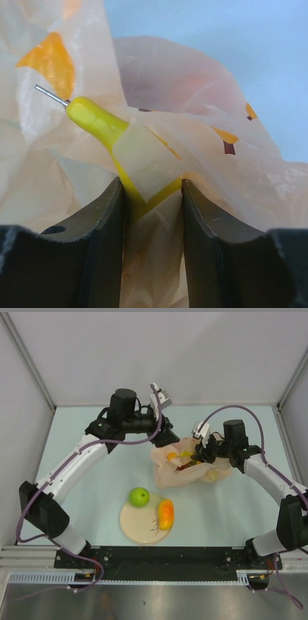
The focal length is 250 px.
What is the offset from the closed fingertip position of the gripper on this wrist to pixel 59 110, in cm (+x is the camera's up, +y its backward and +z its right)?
(4.2, -0.5, -5.8)

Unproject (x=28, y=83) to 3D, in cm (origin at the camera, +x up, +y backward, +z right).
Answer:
(4.4, -15.4, -7.7)

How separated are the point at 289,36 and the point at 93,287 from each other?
0.420m

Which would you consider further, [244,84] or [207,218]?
[244,84]

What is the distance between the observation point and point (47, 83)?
0.149m

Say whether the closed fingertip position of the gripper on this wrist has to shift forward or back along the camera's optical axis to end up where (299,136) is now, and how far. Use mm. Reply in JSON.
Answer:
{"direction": "forward", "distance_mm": 188}

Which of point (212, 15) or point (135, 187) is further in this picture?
point (212, 15)

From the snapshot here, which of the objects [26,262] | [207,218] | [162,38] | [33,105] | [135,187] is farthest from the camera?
[162,38]

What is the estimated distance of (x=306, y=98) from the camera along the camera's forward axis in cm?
34.9

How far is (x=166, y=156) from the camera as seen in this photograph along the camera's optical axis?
0.129 metres

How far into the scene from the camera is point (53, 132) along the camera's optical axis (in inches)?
6.46

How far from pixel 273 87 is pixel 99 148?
0.286 meters

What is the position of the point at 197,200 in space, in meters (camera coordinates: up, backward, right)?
(-0.020, -0.108, 0.019)

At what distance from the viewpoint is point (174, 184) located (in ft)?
0.422

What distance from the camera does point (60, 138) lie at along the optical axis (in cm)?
16.7

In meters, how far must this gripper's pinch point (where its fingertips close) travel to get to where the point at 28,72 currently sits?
0.099

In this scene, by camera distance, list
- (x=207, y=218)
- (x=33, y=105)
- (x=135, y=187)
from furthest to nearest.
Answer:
(x=33, y=105), (x=135, y=187), (x=207, y=218)

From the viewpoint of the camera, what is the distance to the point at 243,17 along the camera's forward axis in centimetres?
35.9

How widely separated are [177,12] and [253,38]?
115mm

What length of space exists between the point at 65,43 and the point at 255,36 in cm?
30.6

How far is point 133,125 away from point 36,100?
70 mm

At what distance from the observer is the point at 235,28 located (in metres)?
0.354

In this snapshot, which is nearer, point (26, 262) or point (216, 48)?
point (26, 262)

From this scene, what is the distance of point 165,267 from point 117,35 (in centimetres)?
29.7

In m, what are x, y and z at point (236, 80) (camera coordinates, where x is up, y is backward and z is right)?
(0.100, -0.340, 0.112)

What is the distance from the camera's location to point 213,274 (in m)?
0.064

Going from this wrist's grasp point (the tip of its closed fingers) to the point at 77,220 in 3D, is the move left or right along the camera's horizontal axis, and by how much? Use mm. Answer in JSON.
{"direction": "left", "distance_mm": 27}
